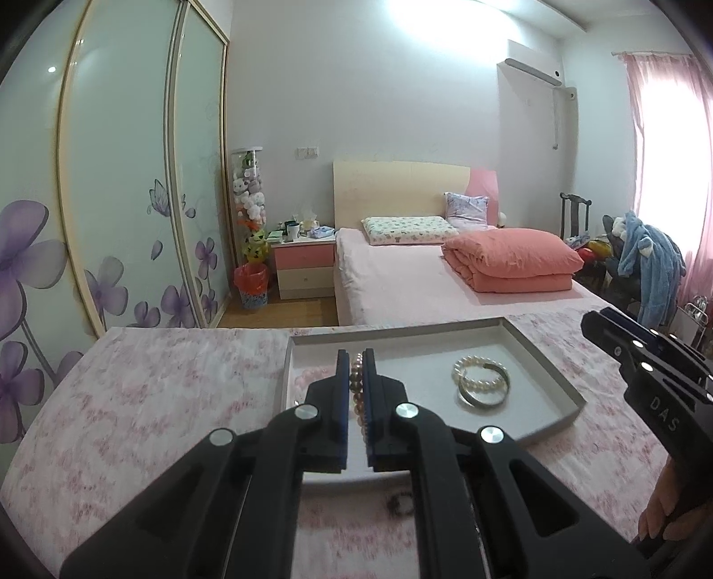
Does the point at [162, 282] or the point at [226, 337] sit farther from the camera? Answer: the point at [162, 282]
5 m: is the point at [414, 169] farther than that from the camera? True or false? Answer: false
Find the distance between the point at [553, 100] and the camera. No need to be exact. Answer: approx. 1.9 m
Is the point at [276, 157] more distant from the camera than 4.4 m? True or false? Answer: false
How far back from the lens is the point at [459, 91]? No need to be exact. Answer: approx. 1.8 m
Tell me the distance between the camera and the point at [208, 143]. No need to be exact. Answer: approx. 1.5 m
